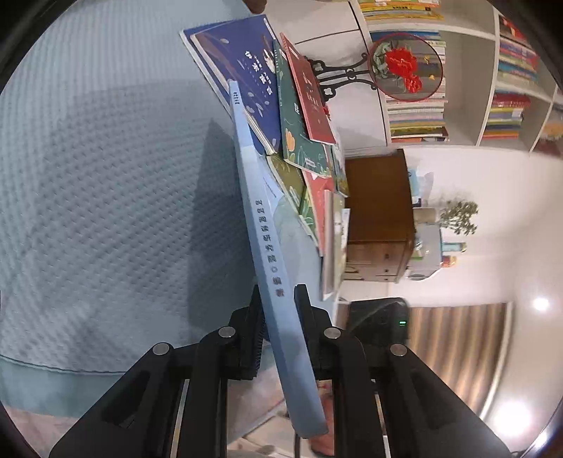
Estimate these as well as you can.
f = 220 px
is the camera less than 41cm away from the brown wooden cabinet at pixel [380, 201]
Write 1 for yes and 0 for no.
0

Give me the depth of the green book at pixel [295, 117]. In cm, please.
28.6cm

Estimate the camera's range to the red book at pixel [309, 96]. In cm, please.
34.3cm

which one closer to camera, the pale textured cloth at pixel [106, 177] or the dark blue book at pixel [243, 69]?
the pale textured cloth

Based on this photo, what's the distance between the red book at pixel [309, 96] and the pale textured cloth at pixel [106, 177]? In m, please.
0.374m

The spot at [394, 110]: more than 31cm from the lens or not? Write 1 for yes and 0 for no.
1

